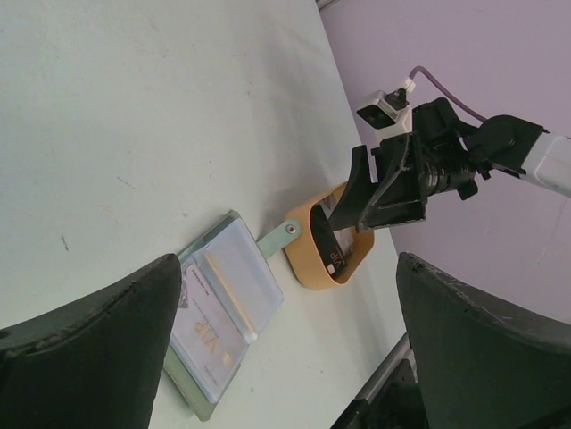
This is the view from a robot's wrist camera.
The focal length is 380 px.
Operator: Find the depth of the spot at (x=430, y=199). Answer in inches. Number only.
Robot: 30.7
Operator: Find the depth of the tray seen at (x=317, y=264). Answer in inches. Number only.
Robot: 16.2
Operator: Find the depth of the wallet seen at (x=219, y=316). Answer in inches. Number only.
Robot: 12.2
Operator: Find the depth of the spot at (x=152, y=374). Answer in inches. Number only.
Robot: 4.7
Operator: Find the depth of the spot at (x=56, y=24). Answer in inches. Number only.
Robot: 11.1
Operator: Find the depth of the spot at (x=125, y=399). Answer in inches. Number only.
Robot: 3.9
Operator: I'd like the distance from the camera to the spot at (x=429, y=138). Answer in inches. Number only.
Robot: 19.6
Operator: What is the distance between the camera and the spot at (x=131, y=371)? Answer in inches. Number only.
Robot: 4.1
